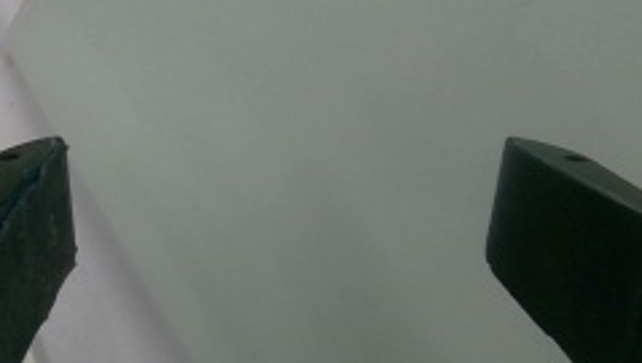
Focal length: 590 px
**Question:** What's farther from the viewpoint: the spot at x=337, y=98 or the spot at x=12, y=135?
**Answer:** The spot at x=12, y=135.

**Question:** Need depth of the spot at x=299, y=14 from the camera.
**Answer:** 16.6 cm.

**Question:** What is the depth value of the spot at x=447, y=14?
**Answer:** 15.0 cm.

